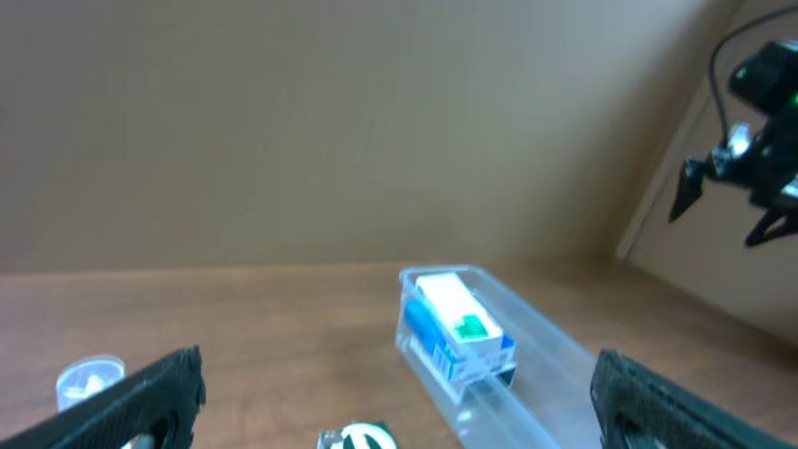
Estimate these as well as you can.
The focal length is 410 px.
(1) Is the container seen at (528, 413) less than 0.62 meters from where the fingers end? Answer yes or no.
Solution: Yes.
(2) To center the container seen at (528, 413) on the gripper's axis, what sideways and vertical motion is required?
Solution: Right by 0.100 meters, then down by 0.198 meters.
